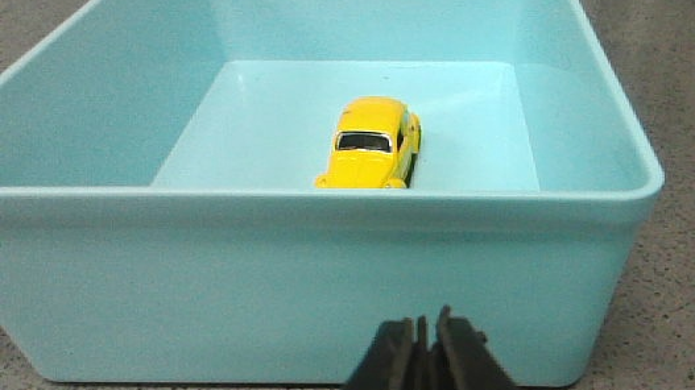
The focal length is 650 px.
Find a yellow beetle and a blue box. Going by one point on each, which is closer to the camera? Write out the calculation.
Yellow beetle: pixel (376, 141), depth ~ 33.7 cm
Blue box: pixel (174, 250), depth ~ 20.6 cm
Compare the depths: 20.6 < 33.7
Answer: blue box
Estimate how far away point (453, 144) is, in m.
0.401
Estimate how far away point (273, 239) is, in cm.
20.1
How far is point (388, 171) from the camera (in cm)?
33.0
